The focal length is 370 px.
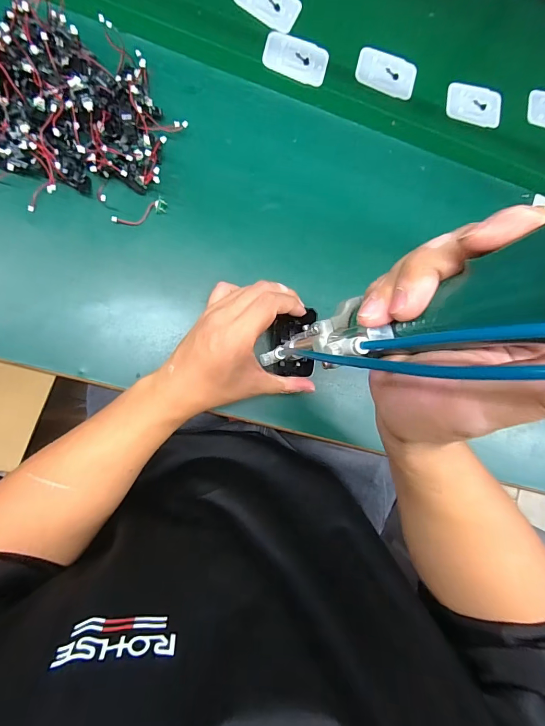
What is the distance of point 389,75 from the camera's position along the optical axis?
0.422 m

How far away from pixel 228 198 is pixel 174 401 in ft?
0.705

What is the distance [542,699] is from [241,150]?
0.490 m

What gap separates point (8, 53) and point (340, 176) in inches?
12.49

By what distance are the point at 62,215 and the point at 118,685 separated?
37.8cm

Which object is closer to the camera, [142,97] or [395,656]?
[395,656]

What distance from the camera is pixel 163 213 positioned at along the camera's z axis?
0.382m

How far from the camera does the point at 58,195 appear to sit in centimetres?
36.2

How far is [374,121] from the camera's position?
16.52 inches

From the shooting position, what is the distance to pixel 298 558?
0.945ft

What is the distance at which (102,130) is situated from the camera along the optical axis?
352 millimetres

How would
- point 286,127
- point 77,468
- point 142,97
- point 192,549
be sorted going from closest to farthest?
1. point 192,549
2. point 77,468
3. point 142,97
4. point 286,127

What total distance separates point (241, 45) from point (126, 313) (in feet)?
1.026

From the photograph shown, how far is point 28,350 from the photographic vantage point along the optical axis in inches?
14.41

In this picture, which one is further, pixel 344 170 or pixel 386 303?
pixel 344 170

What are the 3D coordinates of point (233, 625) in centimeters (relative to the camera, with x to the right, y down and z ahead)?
(-2.2, 14.9, 21.1)

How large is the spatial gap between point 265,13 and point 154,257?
291 millimetres

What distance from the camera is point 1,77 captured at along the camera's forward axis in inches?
12.81

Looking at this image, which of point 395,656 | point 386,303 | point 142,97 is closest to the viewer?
point 386,303

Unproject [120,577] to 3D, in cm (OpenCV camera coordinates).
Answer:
(-10.4, 14.8, 25.7)

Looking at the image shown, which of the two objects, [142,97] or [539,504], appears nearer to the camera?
[142,97]

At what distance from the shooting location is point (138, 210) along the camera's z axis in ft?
1.243

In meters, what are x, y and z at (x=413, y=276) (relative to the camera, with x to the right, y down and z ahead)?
(0.064, -0.039, 0.170)
